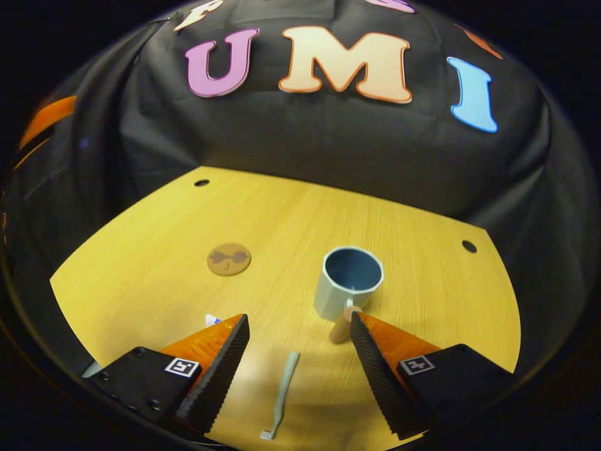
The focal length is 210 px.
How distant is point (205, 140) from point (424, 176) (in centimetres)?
71.2

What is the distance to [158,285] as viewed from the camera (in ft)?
0.91

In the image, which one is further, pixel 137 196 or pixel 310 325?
pixel 137 196

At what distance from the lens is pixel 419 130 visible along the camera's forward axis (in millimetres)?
423

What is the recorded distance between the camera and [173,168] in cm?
62.1

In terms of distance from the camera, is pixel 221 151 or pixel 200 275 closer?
pixel 200 275

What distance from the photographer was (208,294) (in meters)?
0.28

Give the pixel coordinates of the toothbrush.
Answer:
[282, 395]

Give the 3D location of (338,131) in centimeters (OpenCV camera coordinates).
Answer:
(10.7, -30.4, 50.5)

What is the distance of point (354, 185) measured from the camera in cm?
60.6

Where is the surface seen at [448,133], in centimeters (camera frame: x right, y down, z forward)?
(41.4, -29.9, 39.0)

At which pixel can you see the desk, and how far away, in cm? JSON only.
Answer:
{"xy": [151, 282], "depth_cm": 28.0}

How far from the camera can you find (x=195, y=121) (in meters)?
0.51

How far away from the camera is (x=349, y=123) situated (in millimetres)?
481

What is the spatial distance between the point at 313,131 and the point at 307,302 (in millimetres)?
506

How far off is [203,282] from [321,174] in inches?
19.16

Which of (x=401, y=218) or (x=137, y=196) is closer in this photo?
(x=401, y=218)

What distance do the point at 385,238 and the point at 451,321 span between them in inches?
10.14

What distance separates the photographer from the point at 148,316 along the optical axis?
0.22 meters
